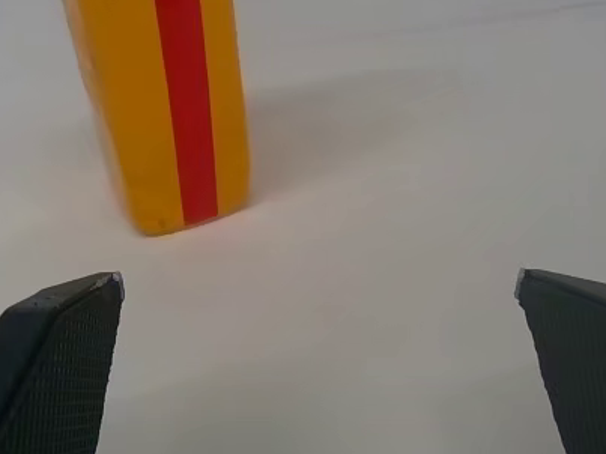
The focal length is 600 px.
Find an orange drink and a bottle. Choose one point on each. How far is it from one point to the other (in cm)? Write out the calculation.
Orange drink: pixel (151, 86), depth ≈ 17.1 cm
Bottle: pixel (160, 56), depth ≈ 16.7 cm
Gap in the image plane ≈ 0.8 cm
Depth gap = 17.1 − 16.7 = 0.4 cm
Distance = √(gap in the image plane² + depth gap²) = √(0.8² + 0.4²) = 0.9 cm
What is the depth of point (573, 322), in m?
0.086
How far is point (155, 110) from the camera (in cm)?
17.5
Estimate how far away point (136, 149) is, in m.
0.181
